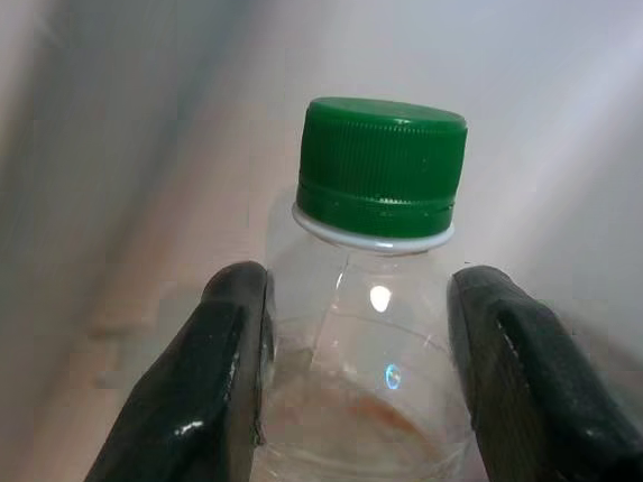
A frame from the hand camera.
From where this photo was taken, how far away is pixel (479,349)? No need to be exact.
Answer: around 8 centimetres
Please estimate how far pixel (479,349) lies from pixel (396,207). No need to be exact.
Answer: around 3 centimetres
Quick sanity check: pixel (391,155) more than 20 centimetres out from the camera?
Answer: no
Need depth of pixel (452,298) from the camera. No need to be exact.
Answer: around 9 centimetres
